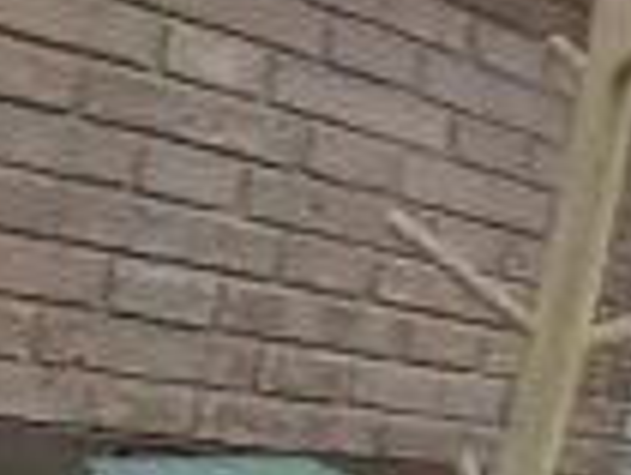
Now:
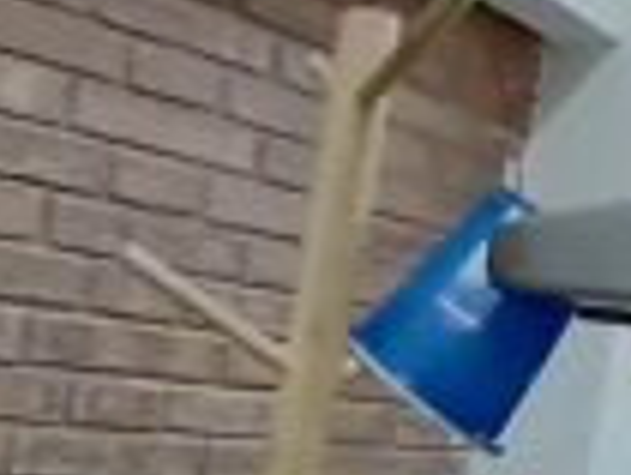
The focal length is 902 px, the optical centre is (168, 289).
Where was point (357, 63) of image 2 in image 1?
[610, 50]
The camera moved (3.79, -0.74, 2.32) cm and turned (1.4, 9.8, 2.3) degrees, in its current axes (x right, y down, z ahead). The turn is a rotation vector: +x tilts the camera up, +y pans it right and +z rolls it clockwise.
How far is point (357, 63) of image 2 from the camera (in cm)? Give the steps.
In image 1: (610, 50)
Lens distortion: too large to triangulate
Estimated depth ≈ 29.9 cm
